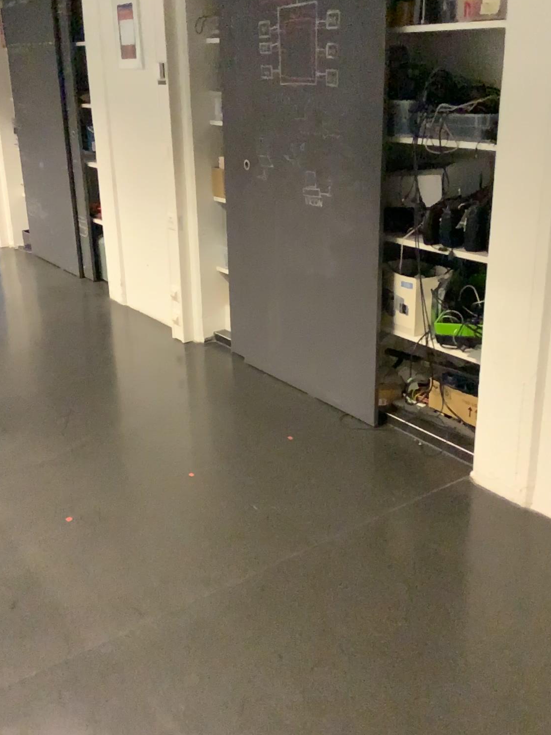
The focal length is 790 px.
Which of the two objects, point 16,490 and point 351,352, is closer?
point 16,490

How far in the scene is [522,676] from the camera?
80.5 inches

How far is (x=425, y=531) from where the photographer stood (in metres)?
2.69

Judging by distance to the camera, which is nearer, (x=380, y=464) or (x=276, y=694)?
(x=276, y=694)

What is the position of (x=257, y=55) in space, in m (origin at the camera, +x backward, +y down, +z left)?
(-3.51, -1.41, 0.08)

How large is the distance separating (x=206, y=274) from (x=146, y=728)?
9.33ft

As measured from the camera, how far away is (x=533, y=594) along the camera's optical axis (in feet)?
7.71

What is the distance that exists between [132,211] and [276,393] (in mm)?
1774

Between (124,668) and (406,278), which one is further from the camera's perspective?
(406,278)

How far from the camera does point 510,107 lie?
2.44m

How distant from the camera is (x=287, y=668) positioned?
6.89ft

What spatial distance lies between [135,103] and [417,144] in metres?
2.21

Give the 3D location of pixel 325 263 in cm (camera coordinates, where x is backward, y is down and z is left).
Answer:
(-347, -46, -22)

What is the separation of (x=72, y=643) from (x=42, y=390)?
192cm

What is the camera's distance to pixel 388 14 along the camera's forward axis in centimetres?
301

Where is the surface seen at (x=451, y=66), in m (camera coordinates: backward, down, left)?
(-3.23, -1.26, -0.74)

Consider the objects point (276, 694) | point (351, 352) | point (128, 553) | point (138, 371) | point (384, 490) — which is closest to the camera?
point (276, 694)

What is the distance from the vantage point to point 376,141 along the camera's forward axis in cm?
303

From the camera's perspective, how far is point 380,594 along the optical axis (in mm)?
2380

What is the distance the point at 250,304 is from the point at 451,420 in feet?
4.26

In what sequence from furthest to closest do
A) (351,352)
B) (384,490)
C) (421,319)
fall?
(351,352), (421,319), (384,490)

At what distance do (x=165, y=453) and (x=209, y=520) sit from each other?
1.82ft

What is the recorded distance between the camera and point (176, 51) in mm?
4013
